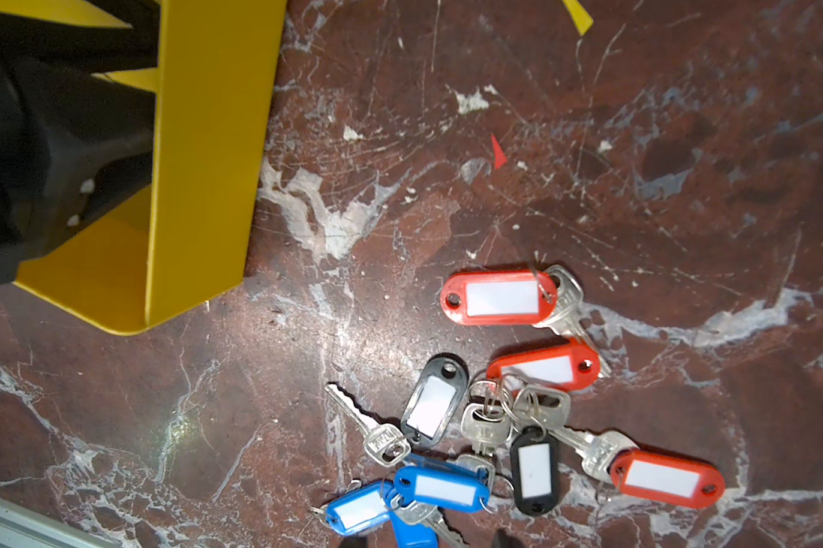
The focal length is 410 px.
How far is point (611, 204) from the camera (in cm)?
15.6
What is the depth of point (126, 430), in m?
0.251
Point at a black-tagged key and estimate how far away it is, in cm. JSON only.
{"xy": [534, 448], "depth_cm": 19.1}
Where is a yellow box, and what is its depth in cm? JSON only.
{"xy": [158, 255], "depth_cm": 13.6}
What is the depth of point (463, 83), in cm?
15.2
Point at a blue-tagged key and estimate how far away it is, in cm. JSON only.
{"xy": [354, 512], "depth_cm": 22.9}
